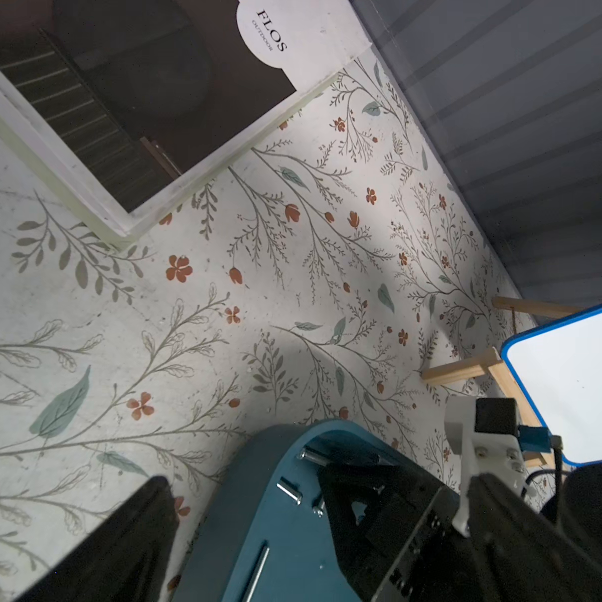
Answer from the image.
**Question:** how far left-right is the wooden easel relative to the hand
[inches] Roughly is fine.
**Answer:** right by 6 inches

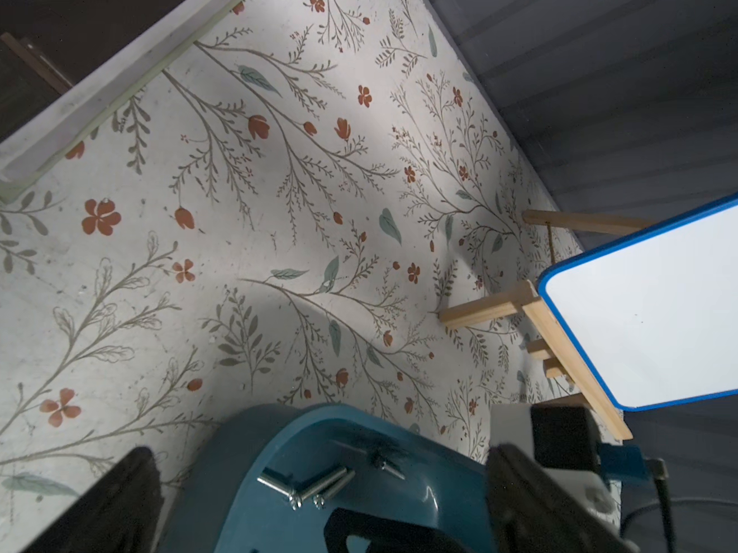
**Question:** how far left-right is the wooden easel relative to the hand
[inches] Roughly is fine.
**Answer:** right by 7 inches

